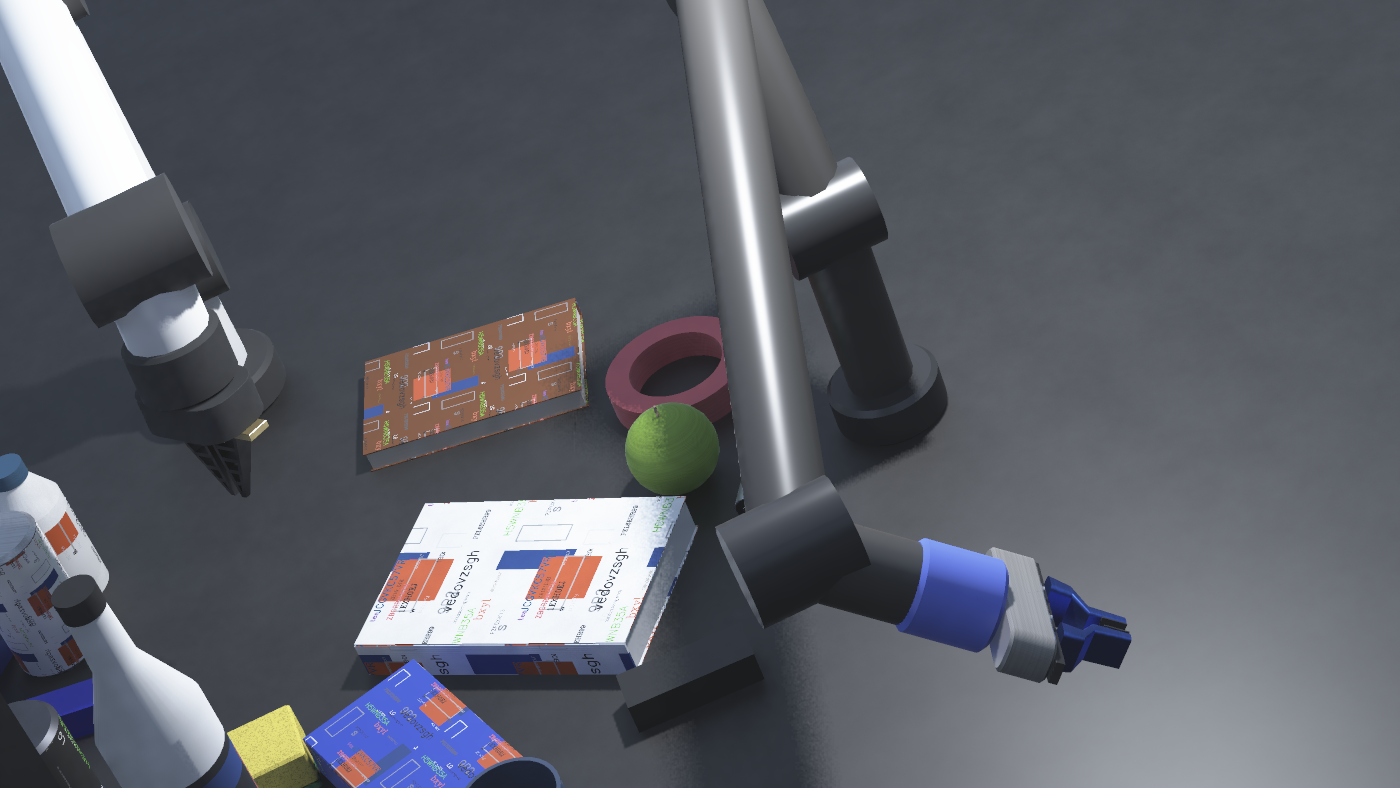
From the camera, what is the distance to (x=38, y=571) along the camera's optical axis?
234.6 centimetres

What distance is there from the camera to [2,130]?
3.105 m

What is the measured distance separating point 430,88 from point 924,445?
81.3 cm

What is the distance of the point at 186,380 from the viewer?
2.201m

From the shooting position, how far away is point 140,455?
259.2 centimetres

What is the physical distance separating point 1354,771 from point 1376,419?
0.326 meters

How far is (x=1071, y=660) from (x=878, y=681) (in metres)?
0.328

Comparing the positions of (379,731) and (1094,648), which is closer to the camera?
(1094,648)

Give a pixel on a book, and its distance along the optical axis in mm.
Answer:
(474, 385), 2486 mm

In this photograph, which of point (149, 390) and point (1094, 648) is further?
point (149, 390)

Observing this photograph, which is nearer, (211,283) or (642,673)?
(642,673)

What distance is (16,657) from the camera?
239.6cm

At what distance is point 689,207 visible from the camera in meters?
2.618

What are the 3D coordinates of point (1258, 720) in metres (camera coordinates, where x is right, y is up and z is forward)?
(0.354, -0.207, 1.974)

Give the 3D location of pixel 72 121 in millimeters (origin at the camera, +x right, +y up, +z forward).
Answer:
(-449, 195, 2230)

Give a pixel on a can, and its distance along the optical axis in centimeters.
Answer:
(31, 599), 234.9 centimeters

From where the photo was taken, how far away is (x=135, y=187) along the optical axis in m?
2.170

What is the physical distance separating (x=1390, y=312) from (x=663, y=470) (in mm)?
537

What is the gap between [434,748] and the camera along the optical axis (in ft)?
7.029
